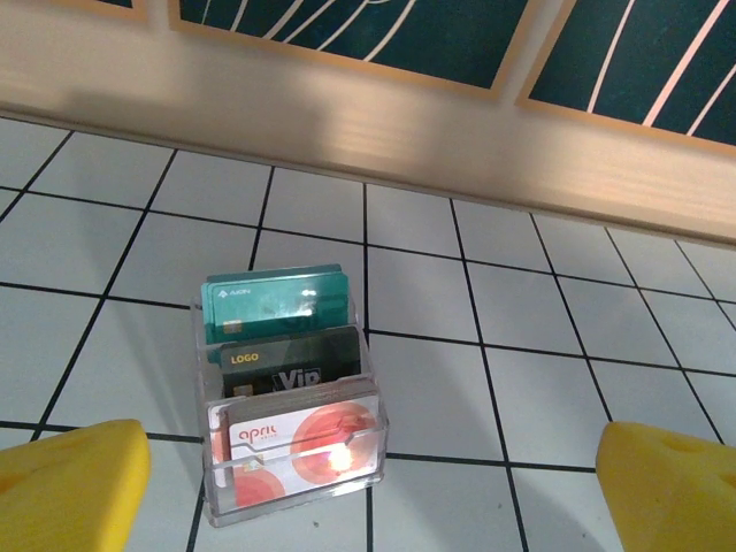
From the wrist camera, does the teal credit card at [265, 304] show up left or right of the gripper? left
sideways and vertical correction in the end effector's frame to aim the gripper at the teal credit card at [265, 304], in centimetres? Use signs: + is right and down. [-6.5, 6.7]
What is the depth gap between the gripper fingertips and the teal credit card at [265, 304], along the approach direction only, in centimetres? 17.5
